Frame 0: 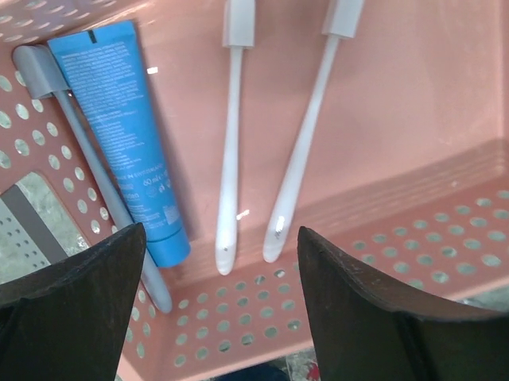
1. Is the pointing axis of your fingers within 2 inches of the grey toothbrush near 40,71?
nope
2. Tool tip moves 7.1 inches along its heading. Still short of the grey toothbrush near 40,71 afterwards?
nope
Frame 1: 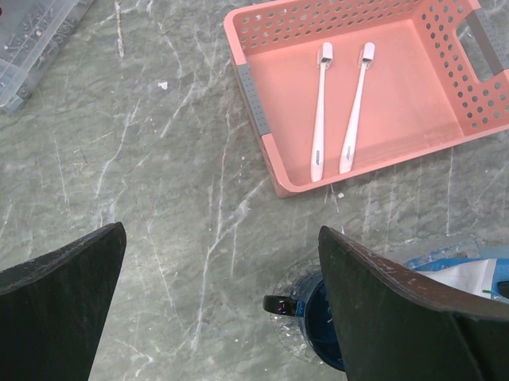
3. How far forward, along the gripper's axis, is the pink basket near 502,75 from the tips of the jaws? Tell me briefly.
Approximately 10.4 inches.
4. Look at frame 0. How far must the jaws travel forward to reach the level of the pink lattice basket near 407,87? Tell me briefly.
Estimated 4.3 inches.
